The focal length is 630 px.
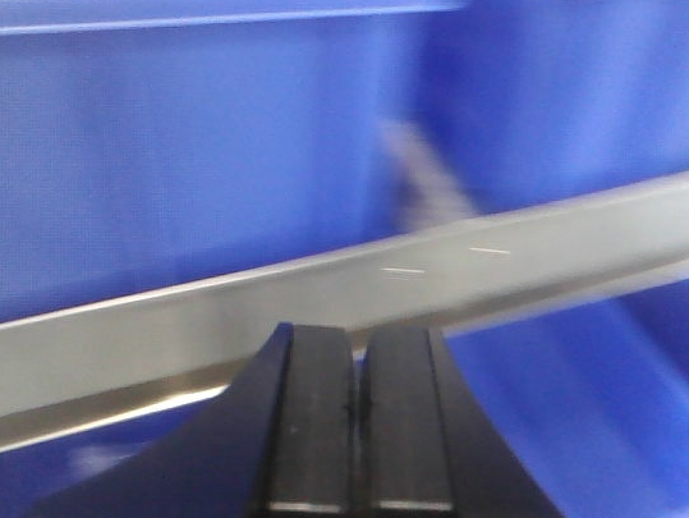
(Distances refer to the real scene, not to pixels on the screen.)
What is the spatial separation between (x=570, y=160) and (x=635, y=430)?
23.19 inches

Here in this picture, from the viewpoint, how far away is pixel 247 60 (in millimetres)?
242

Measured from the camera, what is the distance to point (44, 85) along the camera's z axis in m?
0.224

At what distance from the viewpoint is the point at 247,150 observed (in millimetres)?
273

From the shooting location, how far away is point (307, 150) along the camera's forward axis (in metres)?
0.281

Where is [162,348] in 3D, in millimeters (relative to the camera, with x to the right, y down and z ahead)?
(-94, 46, 332)

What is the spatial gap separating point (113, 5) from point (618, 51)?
24.3 cm

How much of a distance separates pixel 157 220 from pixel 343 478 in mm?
226

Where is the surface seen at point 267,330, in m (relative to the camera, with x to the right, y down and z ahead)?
(-0.042, 0.039, 0.349)

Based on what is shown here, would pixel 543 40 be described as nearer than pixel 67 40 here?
No

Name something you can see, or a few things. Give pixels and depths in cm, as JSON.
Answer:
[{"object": "bins", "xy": [178, 149], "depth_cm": 26.2}]

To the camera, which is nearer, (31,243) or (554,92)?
(31,243)

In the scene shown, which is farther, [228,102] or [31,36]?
[228,102]

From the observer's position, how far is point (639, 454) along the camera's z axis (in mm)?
819

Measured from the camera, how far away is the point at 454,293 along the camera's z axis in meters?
0.390

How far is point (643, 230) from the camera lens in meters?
0.415

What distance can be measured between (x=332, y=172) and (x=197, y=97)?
0.251 feet

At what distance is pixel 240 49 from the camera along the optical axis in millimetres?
240
